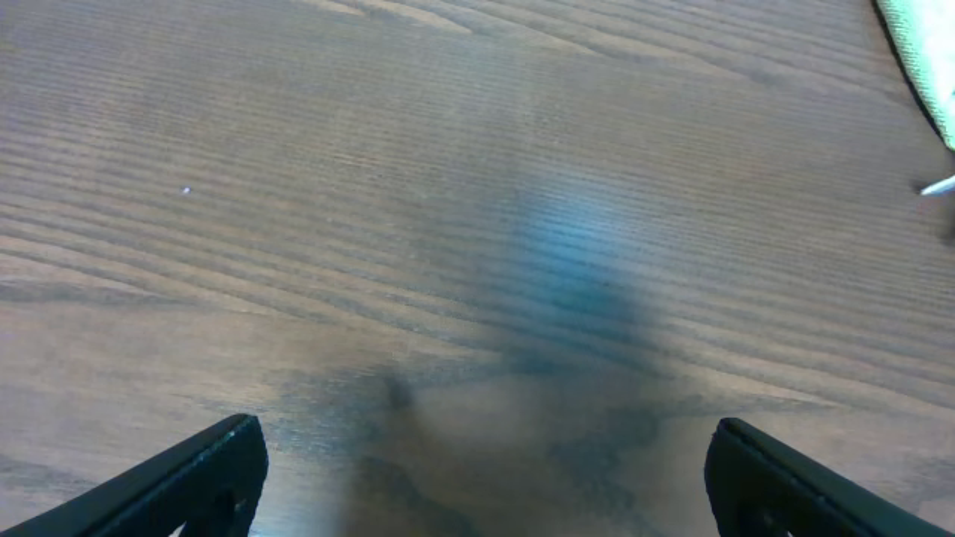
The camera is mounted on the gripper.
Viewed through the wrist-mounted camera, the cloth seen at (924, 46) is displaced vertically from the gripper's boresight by 6.5cm up.
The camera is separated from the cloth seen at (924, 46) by 28.6cm.
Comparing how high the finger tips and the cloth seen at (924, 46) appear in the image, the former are lower.
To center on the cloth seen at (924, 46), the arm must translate right.
